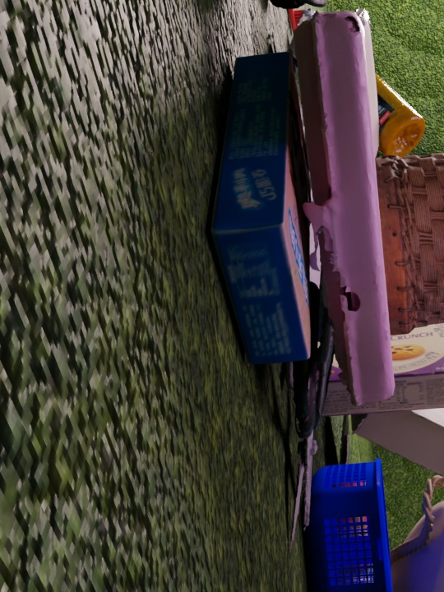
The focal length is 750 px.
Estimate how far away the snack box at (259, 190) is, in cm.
38.9
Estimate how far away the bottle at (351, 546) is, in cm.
68.6
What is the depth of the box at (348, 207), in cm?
42.7
